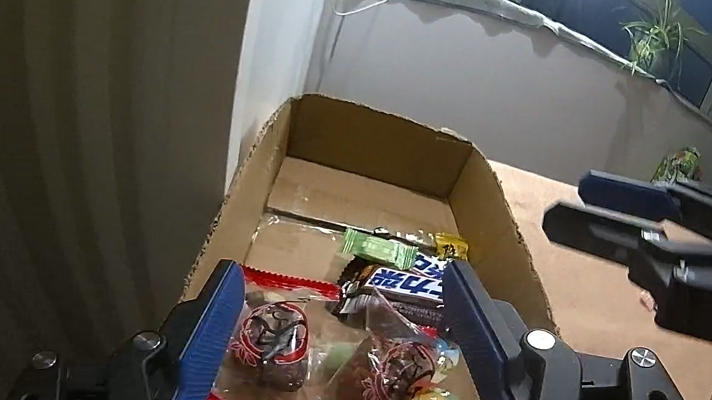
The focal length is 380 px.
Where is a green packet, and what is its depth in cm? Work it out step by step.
Pixel: (382, 251)
Endpoints: (344, 240), (414, 259)
Span in the image = sqrt((414 - 344)^2 + (259 - 240)^2) = 73 px
True span: about 4.6 cm
Distance from the camera = focal length * true span / span in the image = 380 * 4.6 / 73 = 23.9 cm
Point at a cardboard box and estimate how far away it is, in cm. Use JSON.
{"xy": [332, 160], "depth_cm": 33.0}
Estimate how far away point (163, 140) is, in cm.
16.1
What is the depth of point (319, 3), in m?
0.587
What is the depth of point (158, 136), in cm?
16.0
